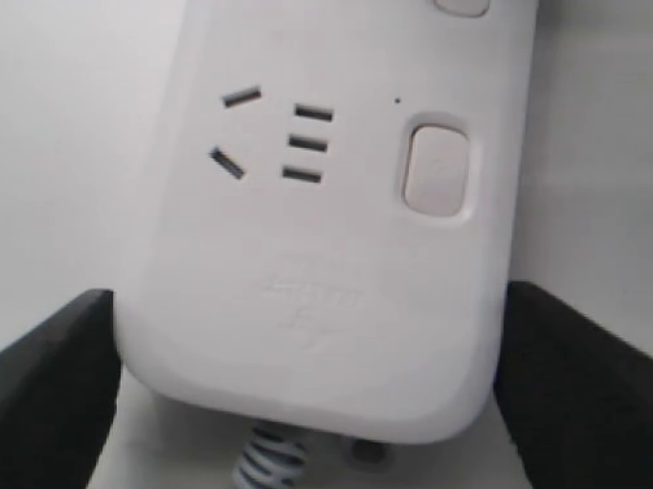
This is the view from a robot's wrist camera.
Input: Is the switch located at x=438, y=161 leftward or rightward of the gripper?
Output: right
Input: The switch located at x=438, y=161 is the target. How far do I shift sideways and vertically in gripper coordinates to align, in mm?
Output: 23 mm to the right / 36 mm up
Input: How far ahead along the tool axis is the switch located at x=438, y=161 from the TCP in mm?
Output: 7 mm
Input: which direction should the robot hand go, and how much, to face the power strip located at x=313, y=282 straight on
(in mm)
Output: 0 mm to the right / 19 mm up
